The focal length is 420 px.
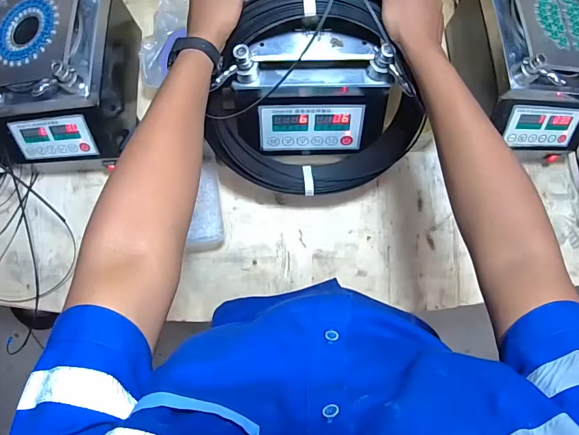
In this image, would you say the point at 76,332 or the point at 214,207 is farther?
the point at 214,207

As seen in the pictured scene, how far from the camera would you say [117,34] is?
79.8 cm

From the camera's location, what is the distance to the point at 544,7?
0.494 m

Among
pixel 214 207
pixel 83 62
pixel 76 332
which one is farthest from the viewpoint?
pixel 214 207

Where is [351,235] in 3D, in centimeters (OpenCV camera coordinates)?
(11.0, 3.3, 75.3)

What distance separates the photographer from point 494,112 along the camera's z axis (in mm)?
584

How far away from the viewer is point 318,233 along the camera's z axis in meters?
0.758

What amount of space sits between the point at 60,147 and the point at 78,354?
51.4 centimetres

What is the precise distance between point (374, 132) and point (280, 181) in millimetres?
163

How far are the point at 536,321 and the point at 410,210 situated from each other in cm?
50.1

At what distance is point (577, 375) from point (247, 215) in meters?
0.609

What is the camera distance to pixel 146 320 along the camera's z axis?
290mm

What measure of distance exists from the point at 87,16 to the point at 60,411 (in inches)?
22.19

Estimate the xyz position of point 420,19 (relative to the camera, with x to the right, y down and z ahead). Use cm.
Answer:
(15.0, -22.0, 42.3)

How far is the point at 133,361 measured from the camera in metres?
0.256

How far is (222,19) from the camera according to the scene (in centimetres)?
42.9

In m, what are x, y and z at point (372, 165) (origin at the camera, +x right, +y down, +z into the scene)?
(0.127, -0.078, 0.633)

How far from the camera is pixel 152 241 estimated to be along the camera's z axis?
0.317 m

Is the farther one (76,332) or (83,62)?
(83,62)

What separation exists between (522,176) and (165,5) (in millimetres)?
628

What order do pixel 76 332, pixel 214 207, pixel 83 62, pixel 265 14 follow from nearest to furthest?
pixel 76 332
pixel 265 14
pixel 83 62
pixel 214 207

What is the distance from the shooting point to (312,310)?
0.370 metres

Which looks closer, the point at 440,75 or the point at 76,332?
the point at 76,332
